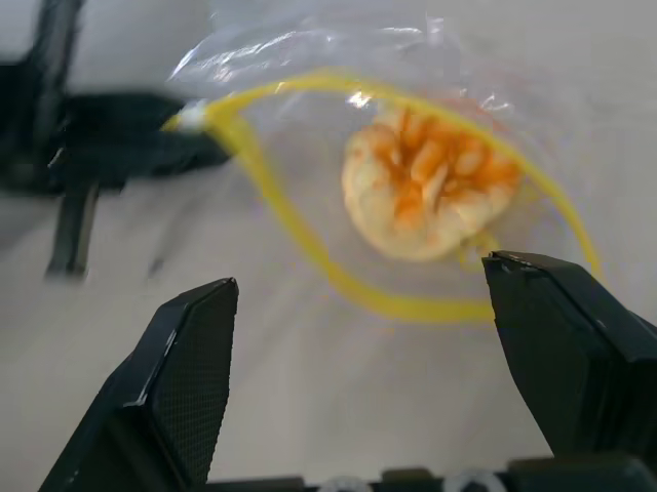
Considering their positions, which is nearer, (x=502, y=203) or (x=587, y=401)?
(x=587, y=401)

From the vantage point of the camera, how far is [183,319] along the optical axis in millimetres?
71

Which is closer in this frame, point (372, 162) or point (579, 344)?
point (579, 344)

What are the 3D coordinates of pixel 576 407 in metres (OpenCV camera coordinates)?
(0.040, 0.026, 0.064)

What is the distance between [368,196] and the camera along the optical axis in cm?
19.5

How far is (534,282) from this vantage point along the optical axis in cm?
7.3

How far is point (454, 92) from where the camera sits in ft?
0.744

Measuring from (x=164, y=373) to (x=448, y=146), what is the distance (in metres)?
0.176

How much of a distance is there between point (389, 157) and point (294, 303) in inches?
3.36

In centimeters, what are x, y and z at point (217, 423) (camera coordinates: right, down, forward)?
(-2.1, 3.6, 8.1)

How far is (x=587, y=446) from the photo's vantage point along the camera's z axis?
64mm

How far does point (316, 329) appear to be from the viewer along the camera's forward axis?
0.586 feet

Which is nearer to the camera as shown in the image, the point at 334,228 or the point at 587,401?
the point at 587,401

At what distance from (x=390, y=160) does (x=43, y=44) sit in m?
0.153

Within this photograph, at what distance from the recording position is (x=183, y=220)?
0.742 feet

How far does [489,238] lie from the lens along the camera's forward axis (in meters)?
0.190

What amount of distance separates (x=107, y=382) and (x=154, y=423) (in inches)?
0.40

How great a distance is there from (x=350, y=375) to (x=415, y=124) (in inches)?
4.93

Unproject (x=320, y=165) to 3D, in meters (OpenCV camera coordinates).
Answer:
(-0.001, -0.045, 0.226)

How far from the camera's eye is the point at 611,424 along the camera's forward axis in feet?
0.199

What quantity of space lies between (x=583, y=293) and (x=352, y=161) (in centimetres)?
14.9
